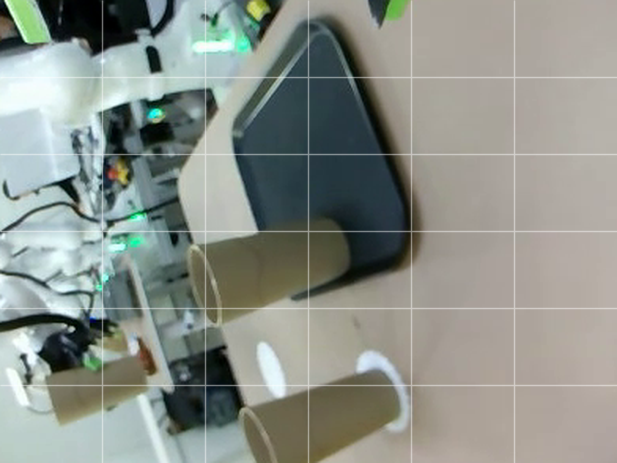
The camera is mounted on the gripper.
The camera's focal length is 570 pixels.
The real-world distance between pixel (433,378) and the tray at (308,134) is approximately 0.30 m.
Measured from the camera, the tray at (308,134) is 0.64 m away.
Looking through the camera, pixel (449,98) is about 0.43 m away.
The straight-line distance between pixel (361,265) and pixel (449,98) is 0.23 m.
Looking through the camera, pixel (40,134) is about 2.34 m away.
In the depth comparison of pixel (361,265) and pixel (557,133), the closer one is pixel (557,133).
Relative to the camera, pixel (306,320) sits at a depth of 0.77 m.
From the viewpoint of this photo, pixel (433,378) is 0.54 m away.
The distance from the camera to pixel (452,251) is 0.47 m.
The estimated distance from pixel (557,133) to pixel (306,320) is 0.49 m.
